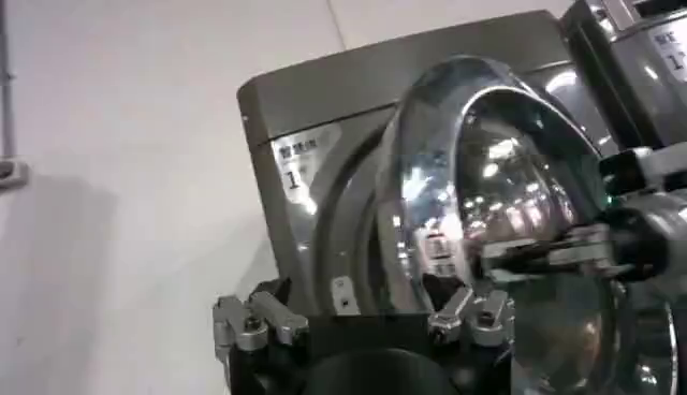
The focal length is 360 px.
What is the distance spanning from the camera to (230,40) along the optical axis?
1604 millimetres

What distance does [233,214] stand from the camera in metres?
1.355

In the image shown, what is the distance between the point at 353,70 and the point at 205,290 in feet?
3.171

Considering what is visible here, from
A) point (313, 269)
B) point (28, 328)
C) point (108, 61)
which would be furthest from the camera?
point (108, 61)

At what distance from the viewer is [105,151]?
4.607ft

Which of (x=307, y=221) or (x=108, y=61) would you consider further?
(x=108, y=61)

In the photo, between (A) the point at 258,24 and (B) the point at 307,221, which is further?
(A) the point at 258,24

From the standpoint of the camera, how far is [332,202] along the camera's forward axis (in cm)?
59.8

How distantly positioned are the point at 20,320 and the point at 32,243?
267 millimetres

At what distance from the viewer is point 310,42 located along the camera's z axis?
162.5cm

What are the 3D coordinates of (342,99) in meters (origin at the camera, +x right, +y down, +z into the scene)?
(-0.003, -0.190, 0.654)

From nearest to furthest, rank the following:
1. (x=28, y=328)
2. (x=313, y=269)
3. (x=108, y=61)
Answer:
(x=313, y=269)
(x=28, y=328)
(x=108, y=61)

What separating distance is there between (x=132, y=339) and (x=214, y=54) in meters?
1.200

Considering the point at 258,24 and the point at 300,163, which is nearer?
the point at 300,163

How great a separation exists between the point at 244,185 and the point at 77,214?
2.042 feet

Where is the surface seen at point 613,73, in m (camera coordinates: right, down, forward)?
(0.529, -0.253, 0.691)

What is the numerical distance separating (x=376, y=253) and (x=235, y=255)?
86.9 cm

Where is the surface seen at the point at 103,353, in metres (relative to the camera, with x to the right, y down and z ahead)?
(-0.809, 0.509, 1.179)

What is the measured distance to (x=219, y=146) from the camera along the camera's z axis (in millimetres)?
1439

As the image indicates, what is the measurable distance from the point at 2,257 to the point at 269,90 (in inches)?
51.21

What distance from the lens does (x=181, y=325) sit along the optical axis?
122.1 centimetres

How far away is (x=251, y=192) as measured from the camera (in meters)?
1.386

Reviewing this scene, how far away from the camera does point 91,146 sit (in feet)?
4.617
